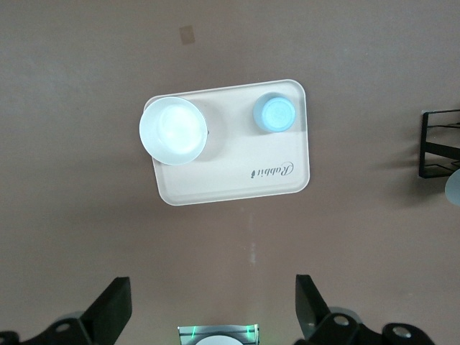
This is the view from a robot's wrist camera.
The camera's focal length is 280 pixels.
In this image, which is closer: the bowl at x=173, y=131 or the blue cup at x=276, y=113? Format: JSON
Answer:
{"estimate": "blue cup"}
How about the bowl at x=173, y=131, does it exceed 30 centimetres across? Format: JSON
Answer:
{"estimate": false}
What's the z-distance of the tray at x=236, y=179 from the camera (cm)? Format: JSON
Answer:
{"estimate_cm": 56.6}
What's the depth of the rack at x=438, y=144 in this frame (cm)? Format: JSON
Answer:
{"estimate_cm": 49.7}
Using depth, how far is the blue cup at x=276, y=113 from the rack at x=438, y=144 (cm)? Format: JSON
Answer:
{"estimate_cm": 30.8}
